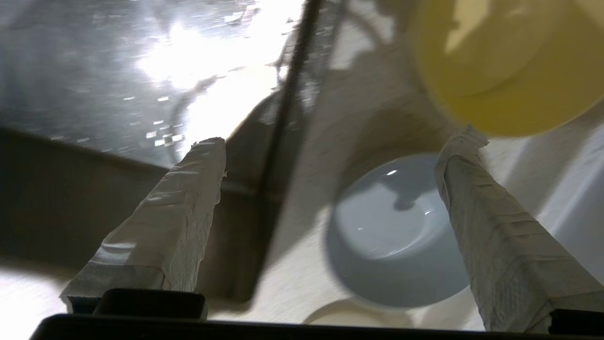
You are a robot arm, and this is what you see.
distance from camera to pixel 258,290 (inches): 11.0
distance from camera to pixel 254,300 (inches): 11.2
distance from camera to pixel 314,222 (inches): 10.1
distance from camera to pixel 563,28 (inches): 7.8
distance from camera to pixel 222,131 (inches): 17.6
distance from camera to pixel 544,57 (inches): 8.1
